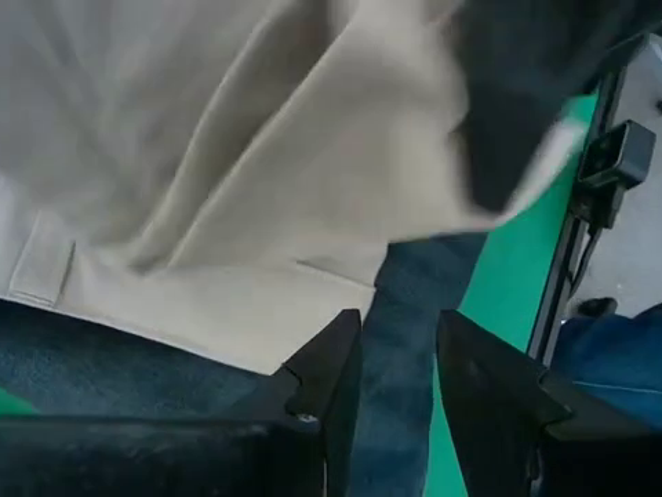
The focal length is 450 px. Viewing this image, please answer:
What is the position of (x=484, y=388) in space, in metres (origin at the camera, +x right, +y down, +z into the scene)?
(0.025, 0.023, 0.073)

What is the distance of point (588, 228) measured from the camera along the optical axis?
36.7cm

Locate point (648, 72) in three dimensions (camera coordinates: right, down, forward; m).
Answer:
(1.082, -0.599, 1.477)

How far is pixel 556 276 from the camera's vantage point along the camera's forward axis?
0.357 m

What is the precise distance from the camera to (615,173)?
33.0cm

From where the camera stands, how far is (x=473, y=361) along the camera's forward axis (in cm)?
7.7

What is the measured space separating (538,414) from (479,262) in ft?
1.004

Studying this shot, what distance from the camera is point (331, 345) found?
0.270ft

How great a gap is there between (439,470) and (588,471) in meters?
0.297

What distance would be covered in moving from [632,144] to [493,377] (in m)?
0.343

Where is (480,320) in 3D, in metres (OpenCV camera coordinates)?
(0.116, 0.056, 0.341)

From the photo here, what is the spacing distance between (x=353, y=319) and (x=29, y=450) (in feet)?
0.220

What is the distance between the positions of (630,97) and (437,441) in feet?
5.225

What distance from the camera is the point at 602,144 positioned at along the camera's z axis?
1.170 ft

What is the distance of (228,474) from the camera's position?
0.119 feet

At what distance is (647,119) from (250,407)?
178.7cm

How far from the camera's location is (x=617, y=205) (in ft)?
1.093

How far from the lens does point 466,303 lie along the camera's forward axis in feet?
1.118
